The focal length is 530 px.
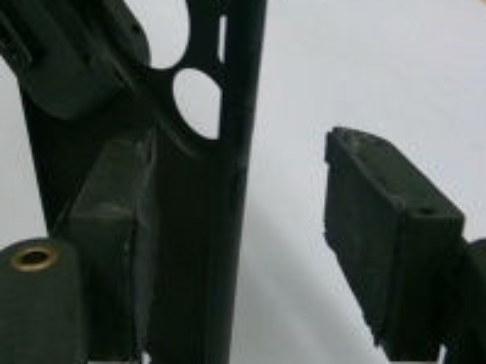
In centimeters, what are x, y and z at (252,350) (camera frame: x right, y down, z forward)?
(0.4, 7.2, 23.6)

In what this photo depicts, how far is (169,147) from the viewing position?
127mm

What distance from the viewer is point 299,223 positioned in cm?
28.3

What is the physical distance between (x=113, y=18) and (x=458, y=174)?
0.250 m

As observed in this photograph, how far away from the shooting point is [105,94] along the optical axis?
12.5 centimetres

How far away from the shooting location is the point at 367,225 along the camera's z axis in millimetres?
88

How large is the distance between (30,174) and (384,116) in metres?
0.220

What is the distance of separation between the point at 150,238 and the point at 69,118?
0.064 metres

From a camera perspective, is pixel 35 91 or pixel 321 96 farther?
pixel 321 96

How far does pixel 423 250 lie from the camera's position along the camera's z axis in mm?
78

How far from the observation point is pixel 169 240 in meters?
0.145

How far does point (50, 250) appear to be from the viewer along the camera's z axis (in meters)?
0.069

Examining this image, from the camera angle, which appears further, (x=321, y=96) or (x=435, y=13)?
(x=435, y=13)

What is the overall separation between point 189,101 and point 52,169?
7.20 inches

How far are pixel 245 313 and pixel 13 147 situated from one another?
0.523 feet

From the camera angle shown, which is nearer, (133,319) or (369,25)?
(133,319)

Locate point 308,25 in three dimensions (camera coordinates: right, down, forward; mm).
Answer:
(50, -120, 404)

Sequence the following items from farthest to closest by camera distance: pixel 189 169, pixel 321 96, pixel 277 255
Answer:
pixel 321 96, pixel 277 255, pixel 189 169

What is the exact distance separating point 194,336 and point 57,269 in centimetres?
10.0

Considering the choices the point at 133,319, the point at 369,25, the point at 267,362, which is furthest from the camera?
the point at 369,25

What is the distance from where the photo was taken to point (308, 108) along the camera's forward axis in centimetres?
34.2

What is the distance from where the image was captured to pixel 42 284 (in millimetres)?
63

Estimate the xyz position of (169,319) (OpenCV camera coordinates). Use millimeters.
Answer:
(-23, 42, 167)
